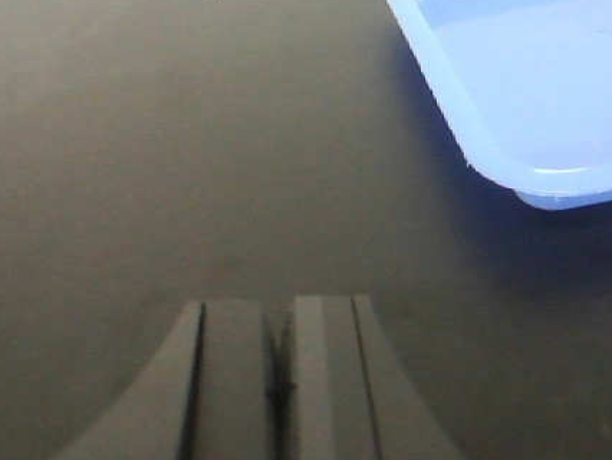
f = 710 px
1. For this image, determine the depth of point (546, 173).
0.269 meters
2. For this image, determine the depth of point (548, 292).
0.266 meters
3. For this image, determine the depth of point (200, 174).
0.353 meters
